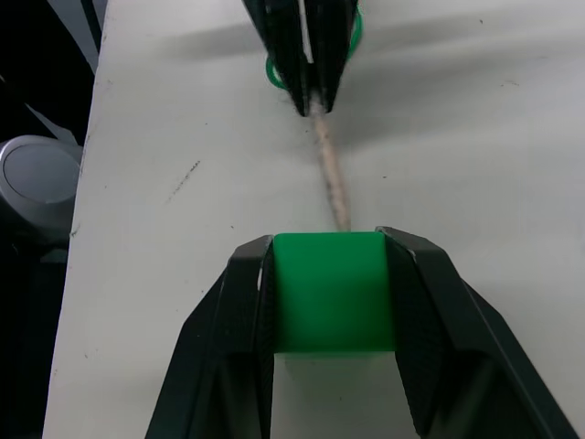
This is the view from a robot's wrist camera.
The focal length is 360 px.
**Question:** Find which of point 437,122 and point 199,26 lies farther from the camera.
**Answer:** point 199,26

**Question:** What's the depth of point 187,258 in this frame? Report lengths in inches.
**Answer:** 4.8 inches

**Question:** Tell me if point 151,262 is farther away than point 377,62. (yes/no)
**Answer:** no

**Question:** Let me know the depth of point 93,205. Report lengths in inches.
**Answer:** 5.3 inches

**Question:** does the camera sit more than 8.2 inches from point 190,156
(yes/no)
**Answer:** no

